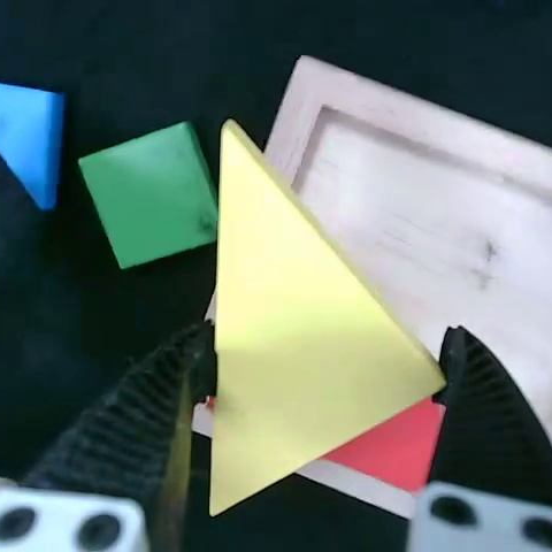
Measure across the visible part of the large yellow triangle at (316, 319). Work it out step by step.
Real size ≈ 4.1 cm
Endpoints: (215, 317), (399, 322)
Size in the image = √((399 - 215)² + (322 - 317)²) = 184 px
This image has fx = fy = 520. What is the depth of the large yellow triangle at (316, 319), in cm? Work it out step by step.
Depth = focal length × real size / size in the image = 520 × 4.1 / 184 = 11.6 cm
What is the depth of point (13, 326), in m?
0.178
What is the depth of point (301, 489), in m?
0.179
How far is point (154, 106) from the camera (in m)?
0.154
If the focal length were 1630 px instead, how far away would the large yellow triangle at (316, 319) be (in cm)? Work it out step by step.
Depth = focal length × real size / size in the image = 1630 × 4.1 / 184 = 36.3 cm
